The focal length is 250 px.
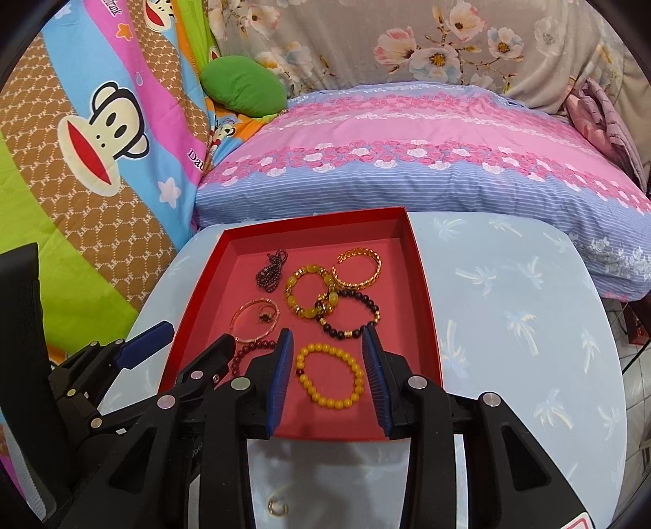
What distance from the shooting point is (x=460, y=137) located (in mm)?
431

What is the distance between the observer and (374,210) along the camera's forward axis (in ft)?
0.935

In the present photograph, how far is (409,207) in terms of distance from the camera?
0.374 meters

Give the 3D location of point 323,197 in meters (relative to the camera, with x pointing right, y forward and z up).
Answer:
(-0.005, 0.404, 0.126)

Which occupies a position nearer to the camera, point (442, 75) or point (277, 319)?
point (277, 319)

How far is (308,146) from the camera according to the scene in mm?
494

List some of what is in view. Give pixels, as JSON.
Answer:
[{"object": "bracelets", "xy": [329, 374]}]

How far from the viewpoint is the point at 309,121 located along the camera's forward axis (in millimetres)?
634

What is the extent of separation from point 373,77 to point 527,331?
107.7 centimetres

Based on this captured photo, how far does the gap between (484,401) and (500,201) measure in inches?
14.67

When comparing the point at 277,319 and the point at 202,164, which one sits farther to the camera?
the point at 202,164

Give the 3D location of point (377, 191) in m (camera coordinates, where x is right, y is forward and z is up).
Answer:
(0.079, 0.374, 0.129)

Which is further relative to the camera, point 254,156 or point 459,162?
point 254,156

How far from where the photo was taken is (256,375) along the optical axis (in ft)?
0.286

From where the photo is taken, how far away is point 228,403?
66 millimetres

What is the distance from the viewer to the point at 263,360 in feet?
0.315

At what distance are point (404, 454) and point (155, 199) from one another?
497mm

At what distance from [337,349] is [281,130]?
64.0 centimetres
